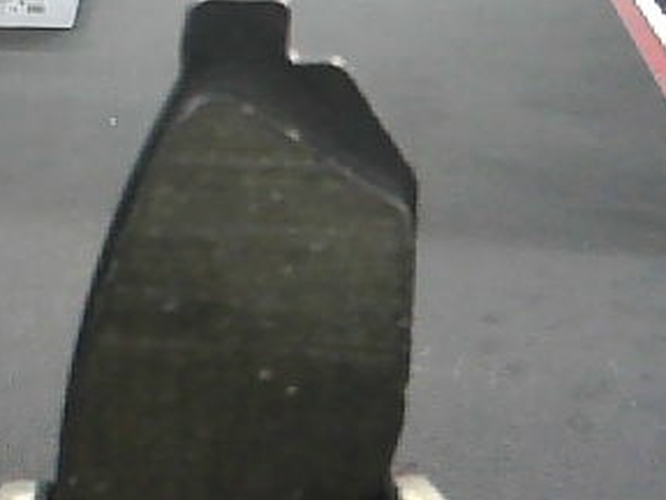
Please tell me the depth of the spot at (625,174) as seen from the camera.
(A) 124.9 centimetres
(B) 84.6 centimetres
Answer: B
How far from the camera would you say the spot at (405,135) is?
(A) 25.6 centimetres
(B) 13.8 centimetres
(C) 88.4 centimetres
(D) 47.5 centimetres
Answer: C
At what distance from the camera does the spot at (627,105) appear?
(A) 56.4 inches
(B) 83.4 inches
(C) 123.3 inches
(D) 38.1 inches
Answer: D
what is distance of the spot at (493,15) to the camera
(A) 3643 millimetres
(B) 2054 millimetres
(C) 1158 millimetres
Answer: C
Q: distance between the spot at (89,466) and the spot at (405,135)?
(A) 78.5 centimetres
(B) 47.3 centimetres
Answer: A
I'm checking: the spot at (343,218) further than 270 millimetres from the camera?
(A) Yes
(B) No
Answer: B
